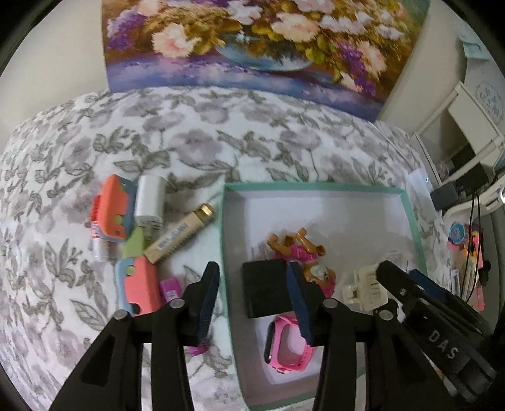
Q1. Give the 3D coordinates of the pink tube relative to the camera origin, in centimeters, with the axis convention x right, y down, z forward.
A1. (-7.7, 6.8, 16.5)

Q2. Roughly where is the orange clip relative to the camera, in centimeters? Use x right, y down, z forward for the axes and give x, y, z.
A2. (-14.4, -0.8, 16.1)

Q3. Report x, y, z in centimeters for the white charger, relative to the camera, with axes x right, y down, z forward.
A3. (-9.4, -1.3, 16.2)

